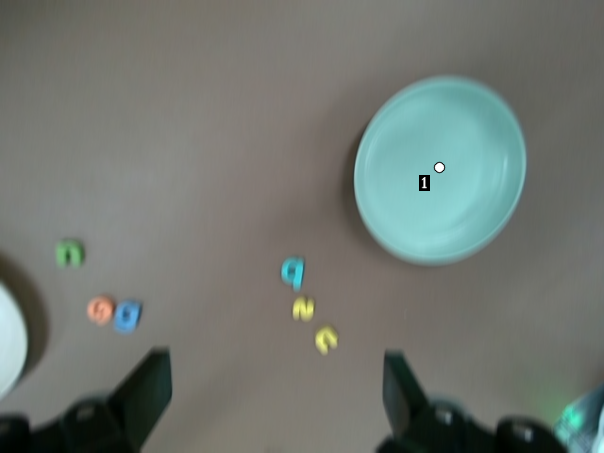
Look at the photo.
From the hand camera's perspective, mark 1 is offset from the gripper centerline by 99 mm up.
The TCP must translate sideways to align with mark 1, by 169 mm right.
